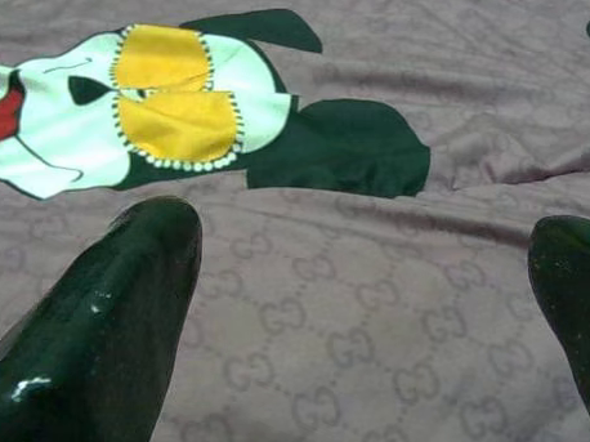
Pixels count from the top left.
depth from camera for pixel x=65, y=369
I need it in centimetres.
5.9
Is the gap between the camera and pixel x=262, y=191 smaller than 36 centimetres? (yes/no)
yes
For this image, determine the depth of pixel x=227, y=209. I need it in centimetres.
23.4
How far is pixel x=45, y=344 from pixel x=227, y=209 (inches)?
6.8
